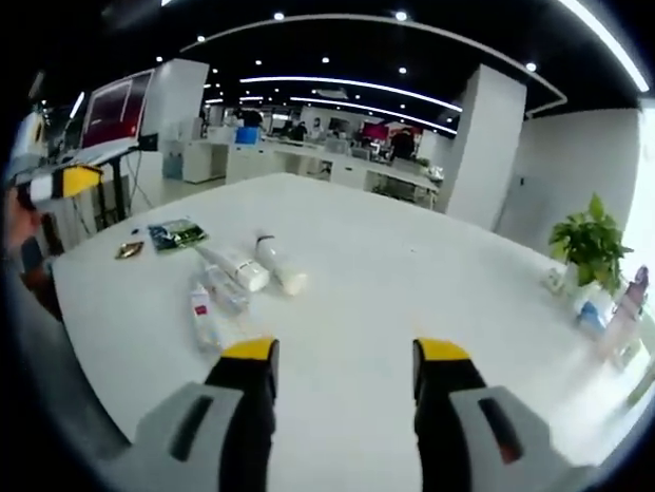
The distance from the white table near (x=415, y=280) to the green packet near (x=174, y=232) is 52.5 cm.
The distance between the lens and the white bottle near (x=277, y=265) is 32.5 cm.
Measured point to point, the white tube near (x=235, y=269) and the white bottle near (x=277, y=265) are 6.5 cm apart.
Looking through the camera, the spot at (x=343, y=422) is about 16.2 cm away.
